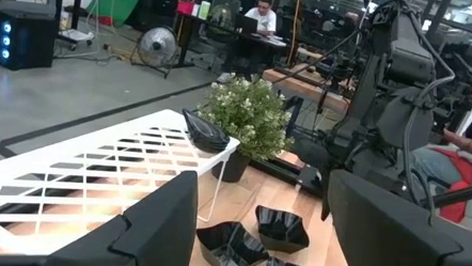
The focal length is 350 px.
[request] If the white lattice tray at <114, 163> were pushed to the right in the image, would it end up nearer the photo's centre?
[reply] yes
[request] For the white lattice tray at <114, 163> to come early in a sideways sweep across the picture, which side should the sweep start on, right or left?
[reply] left
